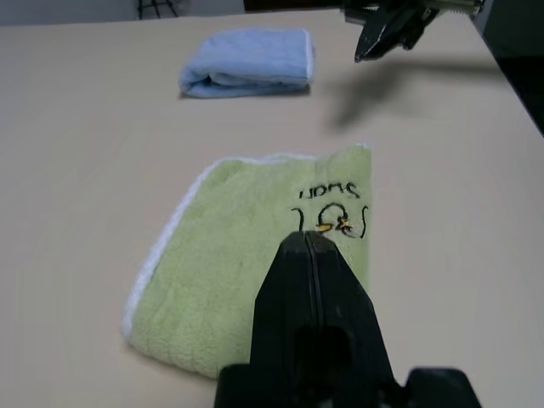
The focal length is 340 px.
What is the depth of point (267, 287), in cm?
8.8
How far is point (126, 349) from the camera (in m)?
0.205
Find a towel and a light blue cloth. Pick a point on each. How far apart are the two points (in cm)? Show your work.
Towel: at (188, 318), depth: about 20.5 cm
Light blue cloth: at (240, 61), depth: about 42.4 cm
Difference in the image plane: about 25.4 cm
Depth difference = 42.4 - 20.5 = 21.9 cm
Straight-line distance = sqrt(difference in the image plane^2 + depth difference^2) = sqrt(25.4^2 + 21.9^2) = 33.5 cm
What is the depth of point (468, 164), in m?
0.300
